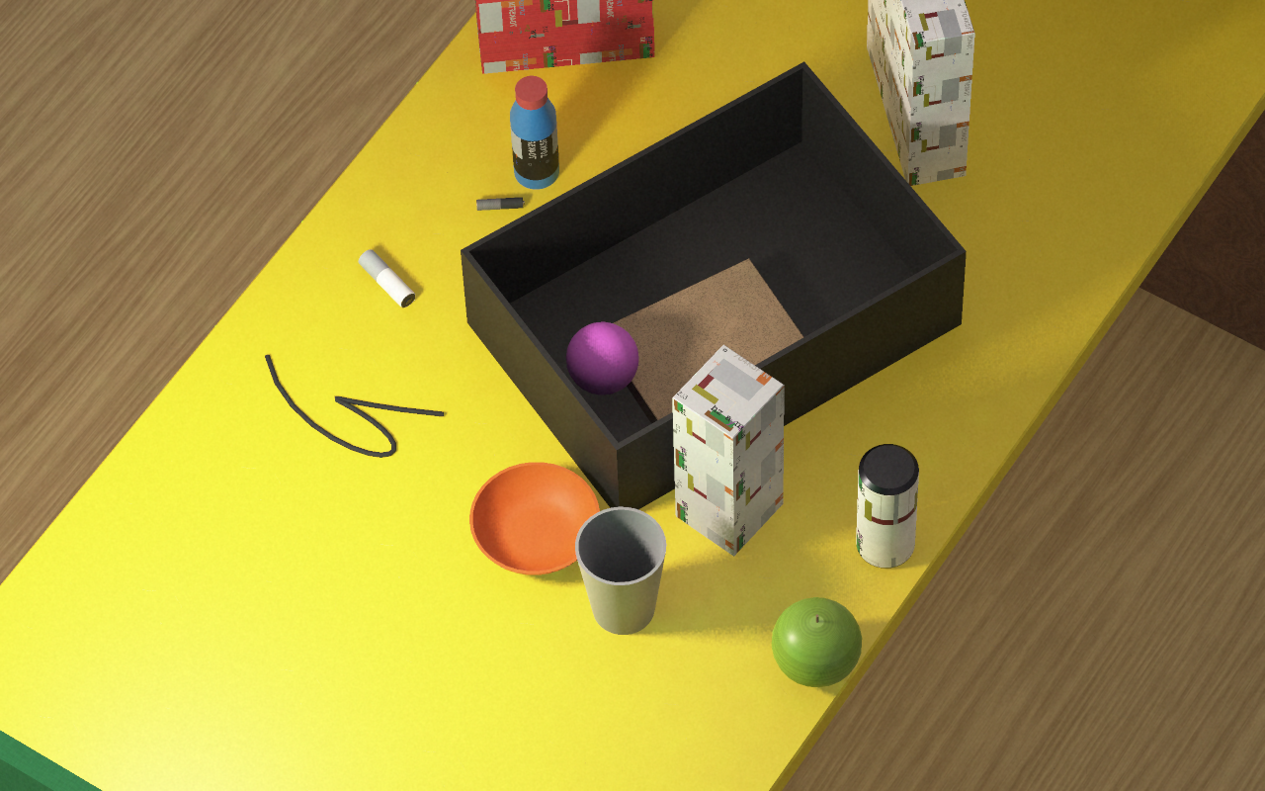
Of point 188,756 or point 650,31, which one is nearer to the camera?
point 188,756

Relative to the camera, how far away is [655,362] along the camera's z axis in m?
4.294

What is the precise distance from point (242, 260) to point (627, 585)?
1311mm

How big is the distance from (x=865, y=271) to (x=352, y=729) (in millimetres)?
669

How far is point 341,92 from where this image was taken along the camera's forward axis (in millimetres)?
5395

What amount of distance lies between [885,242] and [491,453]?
0.431 meters

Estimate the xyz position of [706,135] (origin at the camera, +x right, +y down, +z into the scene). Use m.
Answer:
(0.069, -0.242, 4.346)

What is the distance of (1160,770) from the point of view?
489.3cm

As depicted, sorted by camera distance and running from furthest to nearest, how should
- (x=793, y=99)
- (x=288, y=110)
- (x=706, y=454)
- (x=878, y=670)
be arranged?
1. (x=288, y=110)
2. (x=878, y=670)
3. (x=793, y=99)
4. (x=706, y=454)

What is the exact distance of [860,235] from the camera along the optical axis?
439.5cm

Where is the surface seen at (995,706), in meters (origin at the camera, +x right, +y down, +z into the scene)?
(0.384, 0.329, 4.939)

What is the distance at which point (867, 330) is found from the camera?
424.3 centimetres

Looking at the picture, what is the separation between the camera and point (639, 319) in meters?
4.320

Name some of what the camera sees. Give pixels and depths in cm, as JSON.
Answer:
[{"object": "box", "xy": [728, 450], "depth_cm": 406.5}]

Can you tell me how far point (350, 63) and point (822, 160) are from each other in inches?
44.11

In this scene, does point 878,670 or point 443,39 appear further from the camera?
point 443,39

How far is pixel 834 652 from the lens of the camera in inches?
160.78

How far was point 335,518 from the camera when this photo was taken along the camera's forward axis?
167.07 inches
